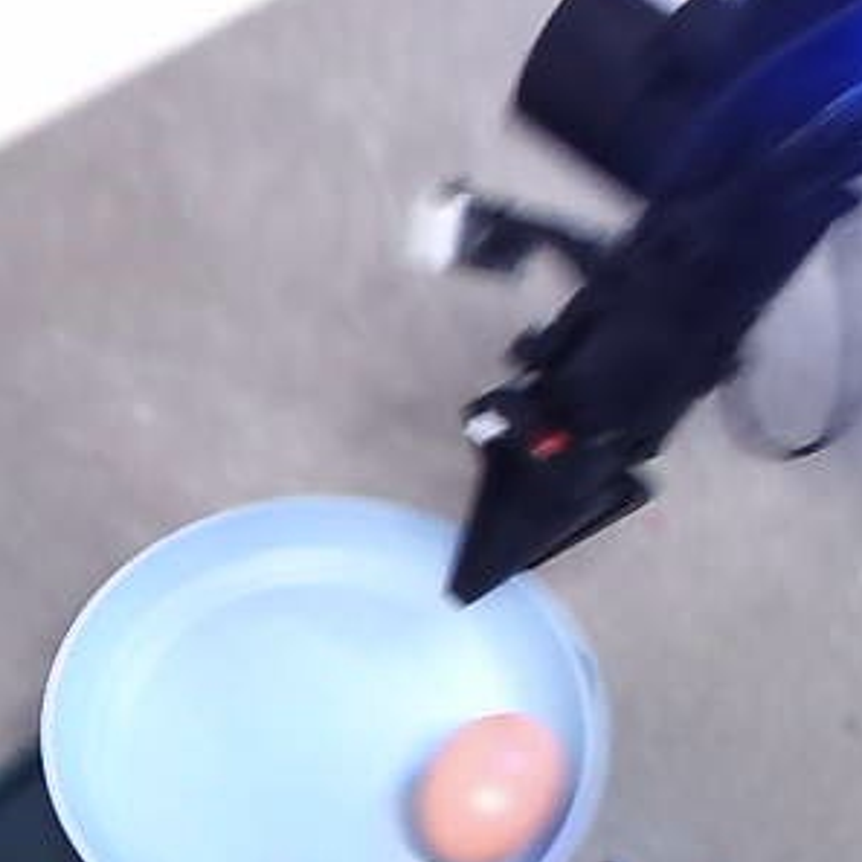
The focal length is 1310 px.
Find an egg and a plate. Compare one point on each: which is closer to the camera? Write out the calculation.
Egg: at (489, 793), depth ≈ 48.1 cm
Plate: at (256, 689), depth ≈ 54.7 cm
Compare the depths: 48.1 < 54.7
Closer to the camera: egg
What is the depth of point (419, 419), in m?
0.701
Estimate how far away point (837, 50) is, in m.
0.378
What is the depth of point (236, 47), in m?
0.997
